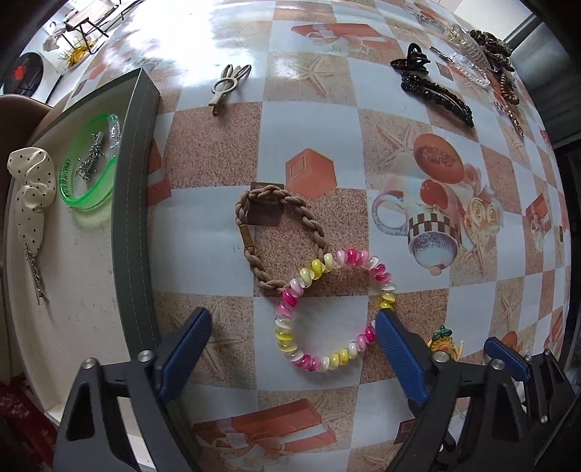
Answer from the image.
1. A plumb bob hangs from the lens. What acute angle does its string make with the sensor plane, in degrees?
84
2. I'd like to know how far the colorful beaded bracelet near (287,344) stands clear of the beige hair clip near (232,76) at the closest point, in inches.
4.6
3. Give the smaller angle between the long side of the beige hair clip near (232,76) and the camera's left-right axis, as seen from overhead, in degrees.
77
